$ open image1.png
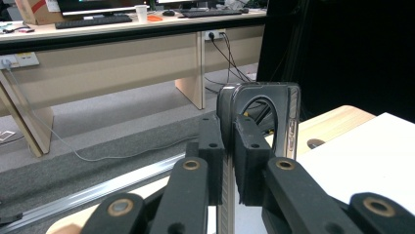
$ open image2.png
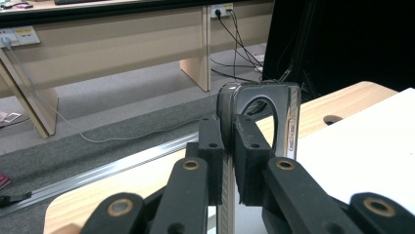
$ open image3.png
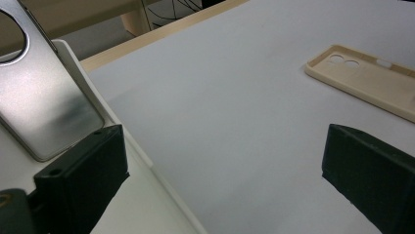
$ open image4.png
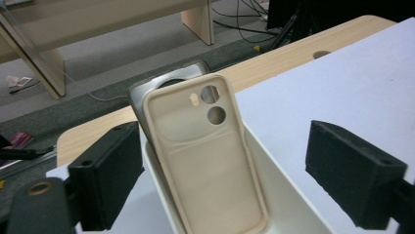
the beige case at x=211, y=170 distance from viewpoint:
8.2 inches
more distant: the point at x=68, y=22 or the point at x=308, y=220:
The point at x=68, y=22
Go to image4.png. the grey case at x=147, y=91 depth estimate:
7.5 inches
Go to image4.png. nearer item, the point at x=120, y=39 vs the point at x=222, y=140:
The point at x=222, y=140
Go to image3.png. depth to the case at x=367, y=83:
10.7 inches
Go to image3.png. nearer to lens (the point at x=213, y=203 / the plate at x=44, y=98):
The point at x=213, y=203
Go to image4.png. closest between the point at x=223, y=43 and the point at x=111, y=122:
The point at x=111, y=122
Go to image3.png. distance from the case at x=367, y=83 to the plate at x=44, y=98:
15.0 inches
